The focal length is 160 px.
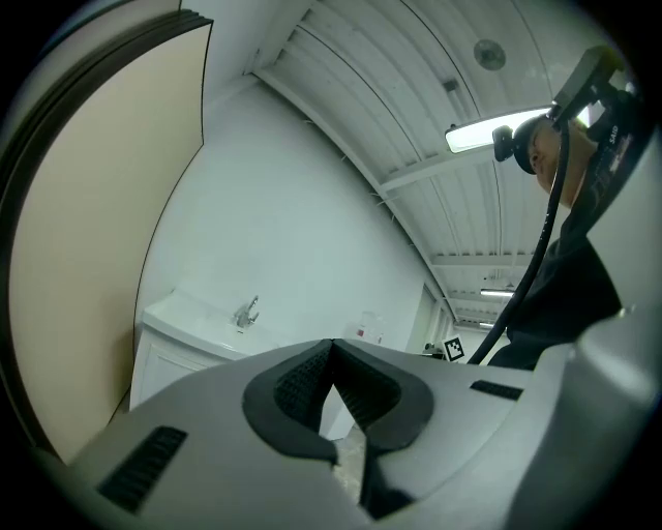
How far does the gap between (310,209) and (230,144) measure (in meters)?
0.911

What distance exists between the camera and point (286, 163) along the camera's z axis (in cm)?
126.4

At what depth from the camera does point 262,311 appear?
3.800 feet

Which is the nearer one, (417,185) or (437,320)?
(417,185)

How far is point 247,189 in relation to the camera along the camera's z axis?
1079mm

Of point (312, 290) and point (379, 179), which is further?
point (379, 179)

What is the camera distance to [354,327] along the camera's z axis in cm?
177.5

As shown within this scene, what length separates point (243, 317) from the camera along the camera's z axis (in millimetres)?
1012

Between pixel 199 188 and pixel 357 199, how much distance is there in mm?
1607

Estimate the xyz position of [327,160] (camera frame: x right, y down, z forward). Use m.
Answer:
(-0.055, -1.154, 1.550)

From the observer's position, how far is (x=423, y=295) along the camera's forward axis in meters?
3.325

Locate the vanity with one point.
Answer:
(170,343)

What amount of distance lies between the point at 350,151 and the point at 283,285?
5.122 feet

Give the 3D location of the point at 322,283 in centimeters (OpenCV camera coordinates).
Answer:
(-9.8, 17.6, 150.7)

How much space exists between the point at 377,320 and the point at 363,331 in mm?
168

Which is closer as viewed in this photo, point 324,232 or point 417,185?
point 324,232

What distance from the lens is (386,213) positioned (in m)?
2.190

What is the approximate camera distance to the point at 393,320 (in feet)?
7.587
